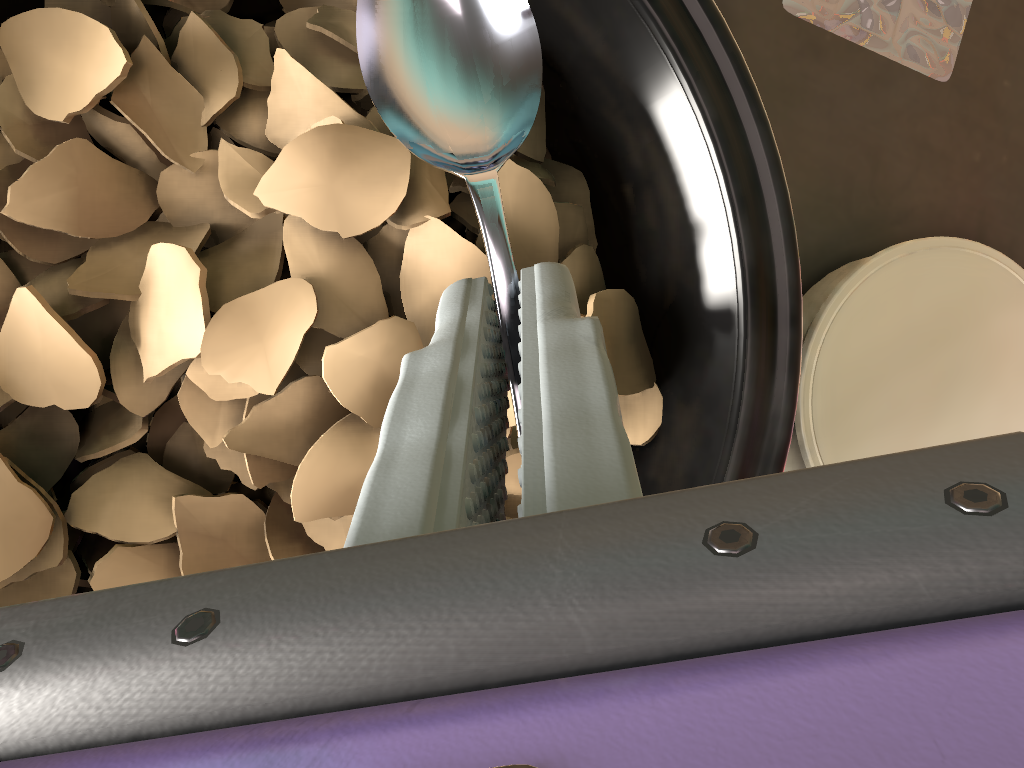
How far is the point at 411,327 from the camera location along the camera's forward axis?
23.3 cm

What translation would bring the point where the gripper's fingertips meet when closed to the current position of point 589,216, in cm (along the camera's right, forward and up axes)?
(2.8, 9.8, 4.6)

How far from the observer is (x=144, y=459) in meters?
0.26

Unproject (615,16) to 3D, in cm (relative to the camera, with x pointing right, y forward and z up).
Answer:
(3.2, 23.6, 11.3)

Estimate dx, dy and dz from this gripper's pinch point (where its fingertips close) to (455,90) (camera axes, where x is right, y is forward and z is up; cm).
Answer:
(-1.5, 0.5, 5.6)

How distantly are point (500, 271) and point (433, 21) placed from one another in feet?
0.22

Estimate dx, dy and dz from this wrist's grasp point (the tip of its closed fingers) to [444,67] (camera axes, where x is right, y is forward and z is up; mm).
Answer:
(-17, 5, 62)

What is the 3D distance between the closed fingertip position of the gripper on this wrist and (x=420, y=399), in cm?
6.2

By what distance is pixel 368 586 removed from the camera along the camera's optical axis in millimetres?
73

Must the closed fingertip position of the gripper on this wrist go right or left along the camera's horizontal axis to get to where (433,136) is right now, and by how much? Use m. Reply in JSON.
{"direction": "left", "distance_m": 0.020}

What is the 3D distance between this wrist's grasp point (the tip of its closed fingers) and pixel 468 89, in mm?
58

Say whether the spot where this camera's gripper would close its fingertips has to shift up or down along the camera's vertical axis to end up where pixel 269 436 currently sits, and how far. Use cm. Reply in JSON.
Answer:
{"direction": "down", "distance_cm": 3.2}

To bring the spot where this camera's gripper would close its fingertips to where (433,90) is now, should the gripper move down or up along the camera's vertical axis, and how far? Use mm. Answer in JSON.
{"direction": "up", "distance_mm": 56}

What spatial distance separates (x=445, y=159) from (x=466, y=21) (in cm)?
3.7

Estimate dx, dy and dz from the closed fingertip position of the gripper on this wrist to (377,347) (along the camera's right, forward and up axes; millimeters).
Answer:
(-41, 44, -5)

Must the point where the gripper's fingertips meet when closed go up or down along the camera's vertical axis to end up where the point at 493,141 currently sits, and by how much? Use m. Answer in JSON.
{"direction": "up", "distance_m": 0.043}

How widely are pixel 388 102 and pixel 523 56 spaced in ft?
0.11

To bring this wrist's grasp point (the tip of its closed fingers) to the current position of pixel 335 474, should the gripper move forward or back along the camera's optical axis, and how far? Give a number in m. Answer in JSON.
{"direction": "forward", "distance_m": 0.047}

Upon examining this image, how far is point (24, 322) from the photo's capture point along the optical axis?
8.89 inches

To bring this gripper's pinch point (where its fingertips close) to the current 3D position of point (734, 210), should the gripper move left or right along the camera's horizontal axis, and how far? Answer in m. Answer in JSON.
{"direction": "right", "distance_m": 0.068}
